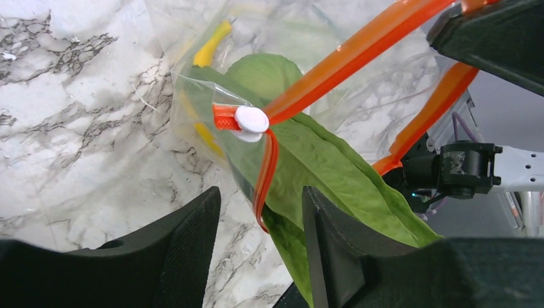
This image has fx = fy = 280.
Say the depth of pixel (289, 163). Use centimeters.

~17.8 cm.

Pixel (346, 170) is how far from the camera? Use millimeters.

~183 mm.

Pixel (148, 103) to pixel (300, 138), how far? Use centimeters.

~20.3 cm.

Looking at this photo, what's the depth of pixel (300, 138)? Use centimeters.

~19.1 cm.

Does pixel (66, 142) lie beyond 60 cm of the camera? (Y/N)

N.

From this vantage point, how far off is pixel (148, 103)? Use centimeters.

~30.9 cm.

